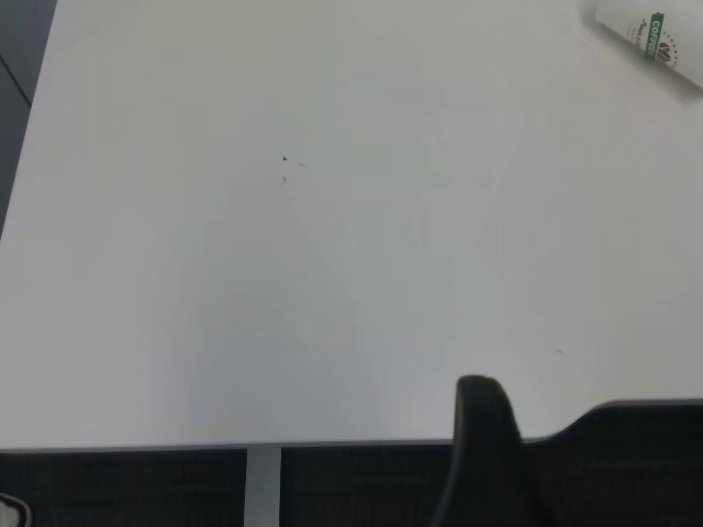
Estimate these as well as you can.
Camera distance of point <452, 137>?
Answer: 563 mm
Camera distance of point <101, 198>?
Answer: 533 mm
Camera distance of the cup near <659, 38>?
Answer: 573 mm
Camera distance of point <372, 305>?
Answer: 493 mm
